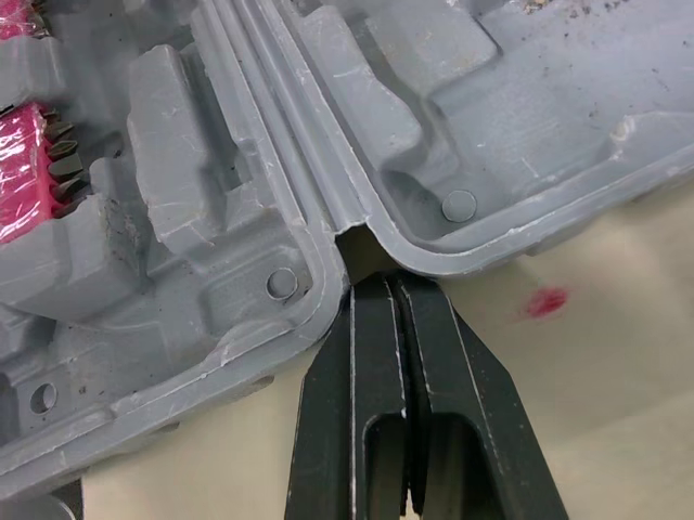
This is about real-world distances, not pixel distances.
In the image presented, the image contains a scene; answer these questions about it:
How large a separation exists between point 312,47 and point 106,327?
0.096 m

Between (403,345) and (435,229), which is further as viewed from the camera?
(435,229)

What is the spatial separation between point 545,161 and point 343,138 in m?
0.048

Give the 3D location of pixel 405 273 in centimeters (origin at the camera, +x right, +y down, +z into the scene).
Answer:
(1.2, 0.3, 8.4)

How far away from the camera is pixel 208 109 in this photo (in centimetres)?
12.8

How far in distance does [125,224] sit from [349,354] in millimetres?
84

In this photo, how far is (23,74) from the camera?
0.135 metres

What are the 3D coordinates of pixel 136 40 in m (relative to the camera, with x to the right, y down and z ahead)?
(-0.077, -0.080, 0.153)

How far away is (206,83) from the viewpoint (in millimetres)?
133

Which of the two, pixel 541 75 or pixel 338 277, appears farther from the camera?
pixel 541 75

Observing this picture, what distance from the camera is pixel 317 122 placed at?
0.099m

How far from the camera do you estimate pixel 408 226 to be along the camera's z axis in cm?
9.1

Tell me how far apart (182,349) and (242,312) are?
1.9cm

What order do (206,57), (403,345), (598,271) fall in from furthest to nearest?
(206,57)
(598,271)
(403,345)

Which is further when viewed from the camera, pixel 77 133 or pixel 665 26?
pixel 77 133

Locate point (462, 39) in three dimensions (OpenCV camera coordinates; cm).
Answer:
(3.0, -5.7, 10.9)

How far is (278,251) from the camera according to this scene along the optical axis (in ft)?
0.362

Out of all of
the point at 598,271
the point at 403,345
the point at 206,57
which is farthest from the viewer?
the point at 206,57

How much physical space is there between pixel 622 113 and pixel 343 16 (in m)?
0.079

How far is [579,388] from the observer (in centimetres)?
9.3

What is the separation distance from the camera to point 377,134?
9.8 centimetres

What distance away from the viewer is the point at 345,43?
111 mm

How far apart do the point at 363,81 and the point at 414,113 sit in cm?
1.5
